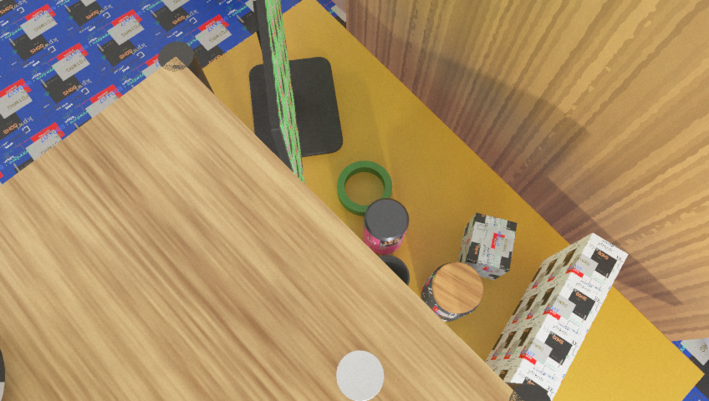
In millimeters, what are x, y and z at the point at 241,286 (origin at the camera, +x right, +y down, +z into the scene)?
(-53, 41, 229)

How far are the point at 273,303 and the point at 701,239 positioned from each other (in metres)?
0.824

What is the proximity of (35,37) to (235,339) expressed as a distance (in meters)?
2.088

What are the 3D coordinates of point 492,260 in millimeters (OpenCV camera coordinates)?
(226, 97, 798)

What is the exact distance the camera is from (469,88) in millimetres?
1036

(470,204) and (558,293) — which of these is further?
(470,204)

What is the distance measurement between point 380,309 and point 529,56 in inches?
28.78

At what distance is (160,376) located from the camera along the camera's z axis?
0.216 m

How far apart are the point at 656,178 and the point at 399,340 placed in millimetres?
734

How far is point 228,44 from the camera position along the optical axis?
1830 mm

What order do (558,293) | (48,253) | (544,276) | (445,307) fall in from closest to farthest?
(48,253) → (558,293) → (445,307) → (544,276)

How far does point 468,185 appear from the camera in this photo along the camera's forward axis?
93.8 cm

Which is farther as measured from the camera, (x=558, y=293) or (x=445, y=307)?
(x=445, y=307)

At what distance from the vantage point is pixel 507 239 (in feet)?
2.656

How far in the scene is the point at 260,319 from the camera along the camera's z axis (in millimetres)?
224

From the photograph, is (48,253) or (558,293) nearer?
(48,253)

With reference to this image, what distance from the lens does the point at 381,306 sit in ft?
0.744

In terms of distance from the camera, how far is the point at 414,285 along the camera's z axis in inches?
34.45

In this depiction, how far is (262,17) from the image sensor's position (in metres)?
0.463

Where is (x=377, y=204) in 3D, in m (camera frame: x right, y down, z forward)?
(0.038, 0.006, 0.808)

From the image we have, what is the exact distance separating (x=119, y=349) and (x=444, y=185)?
0.776 m

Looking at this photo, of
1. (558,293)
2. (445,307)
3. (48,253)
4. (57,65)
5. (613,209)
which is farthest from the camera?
(57,65)

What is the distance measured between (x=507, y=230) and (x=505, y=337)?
176 millimetres
